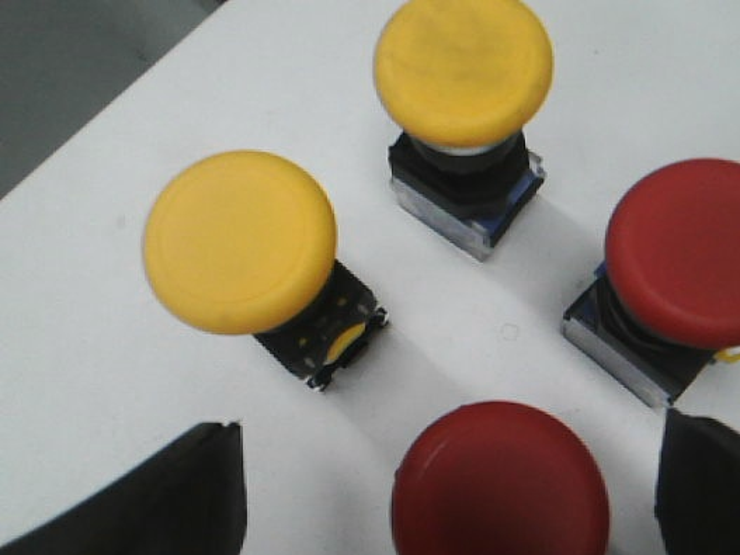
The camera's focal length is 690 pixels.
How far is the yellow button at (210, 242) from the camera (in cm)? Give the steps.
Actual span: about 3.7 cm
Edges: (143, 242), (334, 242)
Span in pixels = 334 - 143 = 191 px
Distance = focal length * actual span / span in pixels = 690 * 3.7 / 191 = 13.4 cm
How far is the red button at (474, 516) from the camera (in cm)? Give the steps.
Actual span: about 3.8 cm
Edges: (392, 516), (608, 516)
Span in pixels = 608 - 392 = 216 px
Distance = focal length * actual span / span in pixels = 690 * 3.8 / 216 = 12.1 cm
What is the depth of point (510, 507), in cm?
12.0
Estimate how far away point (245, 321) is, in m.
0.132
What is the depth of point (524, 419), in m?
0.125
